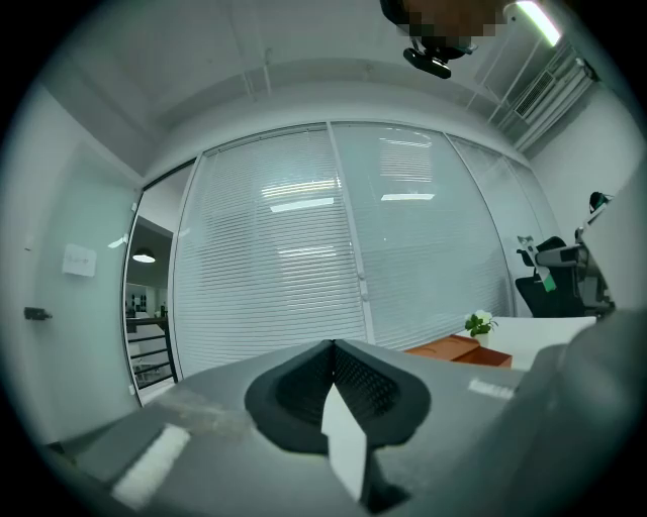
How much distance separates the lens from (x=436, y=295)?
0.649 metres

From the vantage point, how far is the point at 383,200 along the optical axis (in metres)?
0.763

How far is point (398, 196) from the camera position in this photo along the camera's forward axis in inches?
30.29

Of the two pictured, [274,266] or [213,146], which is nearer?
[274,266]

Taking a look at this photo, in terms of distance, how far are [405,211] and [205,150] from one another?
5.074 ft

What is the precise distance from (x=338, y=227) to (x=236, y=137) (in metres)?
1.098

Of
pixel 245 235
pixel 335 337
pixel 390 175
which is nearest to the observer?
pixel 335 337

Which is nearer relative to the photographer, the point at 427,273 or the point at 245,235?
the point at 427,273

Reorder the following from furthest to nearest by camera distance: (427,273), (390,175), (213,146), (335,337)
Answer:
(213,146) → (390,175) → (427,273) → (335,337)

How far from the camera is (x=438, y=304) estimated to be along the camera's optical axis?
63.9cm

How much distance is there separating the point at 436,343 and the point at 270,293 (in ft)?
2.307

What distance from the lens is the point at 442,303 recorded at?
0.640 meters

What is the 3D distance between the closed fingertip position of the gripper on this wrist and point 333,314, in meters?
0.567

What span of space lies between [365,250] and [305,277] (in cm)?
30.3

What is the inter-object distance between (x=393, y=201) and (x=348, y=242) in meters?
0.358

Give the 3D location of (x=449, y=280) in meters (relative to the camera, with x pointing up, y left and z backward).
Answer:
(-0.108, -0.643, -0.664)

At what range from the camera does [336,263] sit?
69.6 cm

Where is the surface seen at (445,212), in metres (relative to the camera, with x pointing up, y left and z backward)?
(0.280, -0.709, -0.749)

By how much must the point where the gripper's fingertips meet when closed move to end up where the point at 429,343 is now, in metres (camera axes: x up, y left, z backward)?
(-0.248, -0.360, -0.331)

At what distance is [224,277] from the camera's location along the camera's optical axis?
2.263ft

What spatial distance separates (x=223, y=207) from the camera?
0.784 meters

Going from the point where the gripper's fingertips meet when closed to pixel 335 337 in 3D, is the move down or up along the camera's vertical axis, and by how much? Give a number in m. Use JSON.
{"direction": "down", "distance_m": 0.286}

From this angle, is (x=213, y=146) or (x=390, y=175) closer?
(x=390, y=175)

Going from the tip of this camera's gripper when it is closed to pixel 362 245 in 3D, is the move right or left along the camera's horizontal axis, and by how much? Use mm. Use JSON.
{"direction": "right", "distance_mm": 166}

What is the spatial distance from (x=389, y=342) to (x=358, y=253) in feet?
1.420

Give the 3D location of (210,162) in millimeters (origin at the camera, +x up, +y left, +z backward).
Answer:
(755, 887, -892)

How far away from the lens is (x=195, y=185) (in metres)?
0.840
